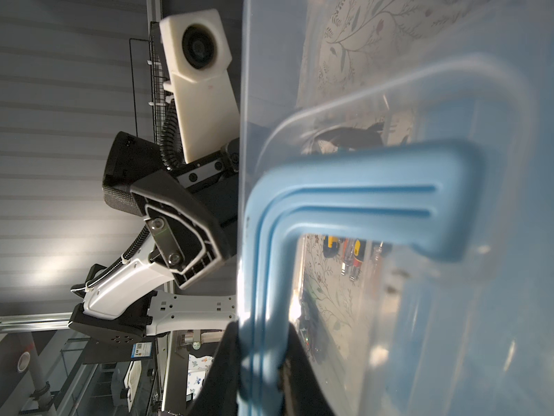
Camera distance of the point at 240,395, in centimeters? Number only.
6.4
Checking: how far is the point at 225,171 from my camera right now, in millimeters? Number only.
173
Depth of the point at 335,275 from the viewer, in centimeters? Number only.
43.4
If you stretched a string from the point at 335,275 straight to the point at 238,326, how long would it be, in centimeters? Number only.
38.3
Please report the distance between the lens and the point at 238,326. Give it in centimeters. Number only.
7.7
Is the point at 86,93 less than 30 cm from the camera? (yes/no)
No.
